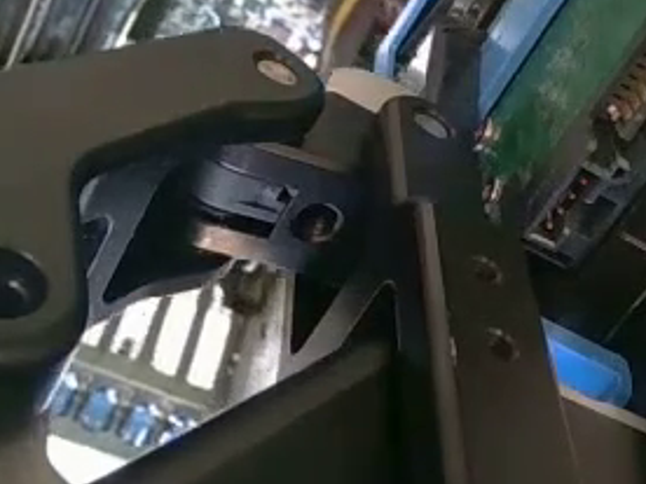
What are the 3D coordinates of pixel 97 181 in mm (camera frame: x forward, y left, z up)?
(93, 21, 6)

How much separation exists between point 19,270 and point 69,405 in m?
0.41

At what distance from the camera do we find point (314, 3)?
0.47 m

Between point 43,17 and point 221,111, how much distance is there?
1.379ft

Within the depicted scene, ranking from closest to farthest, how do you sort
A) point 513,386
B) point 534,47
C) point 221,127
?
point 513,386 → point 221,127 → point 534,47

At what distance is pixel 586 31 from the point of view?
11.7 cm

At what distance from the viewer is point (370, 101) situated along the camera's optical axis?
0.13 meters

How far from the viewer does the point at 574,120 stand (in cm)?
11.1

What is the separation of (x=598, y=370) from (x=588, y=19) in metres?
0.05

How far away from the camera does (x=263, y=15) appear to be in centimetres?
48.0

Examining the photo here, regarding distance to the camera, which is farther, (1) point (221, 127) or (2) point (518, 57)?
(2) point (518, 57)

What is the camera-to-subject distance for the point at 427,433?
0.07 meters

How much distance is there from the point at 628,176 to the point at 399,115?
30 millimetres

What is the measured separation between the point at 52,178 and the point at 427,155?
0.148 feet

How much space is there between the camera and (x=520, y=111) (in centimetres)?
12.5

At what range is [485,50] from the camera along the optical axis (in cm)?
14.4

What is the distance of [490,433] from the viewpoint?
0.07 metres

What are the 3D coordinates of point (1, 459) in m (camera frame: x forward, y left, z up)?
(0.072, 0.022, -0.015)

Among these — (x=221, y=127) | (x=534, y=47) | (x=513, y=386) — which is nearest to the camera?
(x=513, y=386)

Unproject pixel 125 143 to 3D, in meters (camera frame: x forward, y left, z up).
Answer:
(0.090, 0.018, 0.009)

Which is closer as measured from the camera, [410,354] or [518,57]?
[410,354]

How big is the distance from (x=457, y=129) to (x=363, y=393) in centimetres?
4.9
